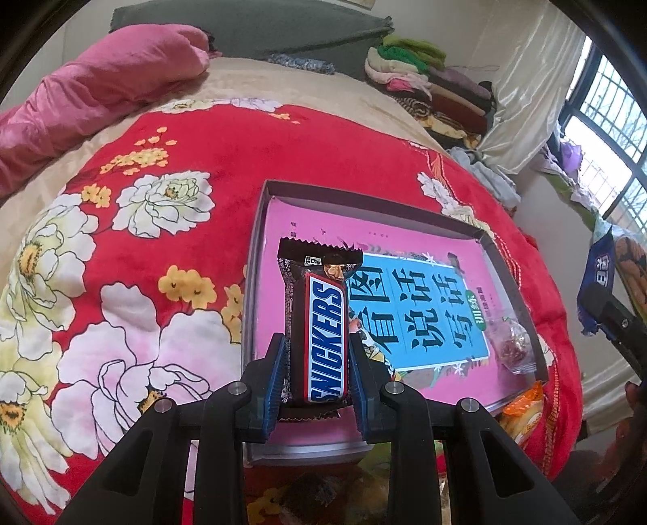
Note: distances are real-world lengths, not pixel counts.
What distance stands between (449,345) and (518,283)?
0.201m

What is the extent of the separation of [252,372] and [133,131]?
43.0 centimetres

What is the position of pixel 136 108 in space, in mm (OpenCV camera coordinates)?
(-449, -413, 382)

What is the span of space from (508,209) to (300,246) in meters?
1.562

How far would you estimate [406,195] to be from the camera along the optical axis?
1.136ft

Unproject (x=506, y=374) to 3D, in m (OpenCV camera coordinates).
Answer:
(0.200, 0.104, 0.196)

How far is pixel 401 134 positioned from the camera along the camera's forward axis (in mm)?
603

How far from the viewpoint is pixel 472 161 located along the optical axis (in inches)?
48.77

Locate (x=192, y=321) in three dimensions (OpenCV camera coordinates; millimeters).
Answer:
(-86, 30, 153)

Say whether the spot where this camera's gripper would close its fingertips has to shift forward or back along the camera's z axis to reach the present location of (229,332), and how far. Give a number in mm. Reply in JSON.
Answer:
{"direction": "forward", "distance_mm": 28}

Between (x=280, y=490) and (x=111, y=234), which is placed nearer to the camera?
(x=280, y=490)

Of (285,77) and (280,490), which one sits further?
(285,77)

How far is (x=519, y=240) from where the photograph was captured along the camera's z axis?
37.6 centimetres

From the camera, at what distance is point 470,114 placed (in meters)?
1.239

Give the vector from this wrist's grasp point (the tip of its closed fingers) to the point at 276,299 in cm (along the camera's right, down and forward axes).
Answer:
(-3.1, -1.8, 5.3)

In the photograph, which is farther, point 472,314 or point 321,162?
point 321,162

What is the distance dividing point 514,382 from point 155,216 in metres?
0.390

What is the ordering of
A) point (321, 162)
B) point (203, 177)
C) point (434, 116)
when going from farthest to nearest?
point (434, 116) > point (321, 162) > point (203, 177)

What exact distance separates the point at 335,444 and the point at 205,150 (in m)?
0.343

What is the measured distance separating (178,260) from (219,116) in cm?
32.6

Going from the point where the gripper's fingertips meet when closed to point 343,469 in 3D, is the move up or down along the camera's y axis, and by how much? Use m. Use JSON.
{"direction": "down", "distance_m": 0.083}

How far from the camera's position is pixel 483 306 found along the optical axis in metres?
0.244

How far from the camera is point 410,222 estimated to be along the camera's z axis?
279mm

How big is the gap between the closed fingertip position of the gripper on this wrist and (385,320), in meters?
0.088

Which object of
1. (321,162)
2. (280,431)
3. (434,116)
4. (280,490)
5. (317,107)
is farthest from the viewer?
(434,116)

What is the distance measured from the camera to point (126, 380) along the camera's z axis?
118 millimetres

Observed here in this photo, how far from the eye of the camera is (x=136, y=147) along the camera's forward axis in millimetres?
242
